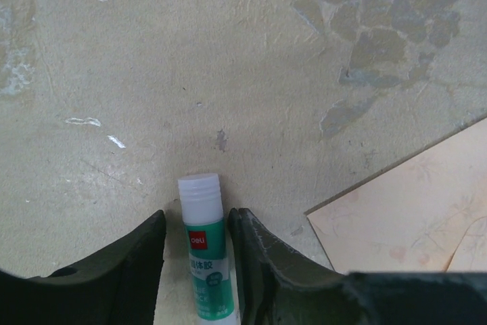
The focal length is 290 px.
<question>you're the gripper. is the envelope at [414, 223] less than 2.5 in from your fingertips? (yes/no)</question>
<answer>no</answer>
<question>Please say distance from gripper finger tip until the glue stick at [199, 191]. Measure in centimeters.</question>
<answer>The glue stick at [199, 191] is 2 cm away.</answer>
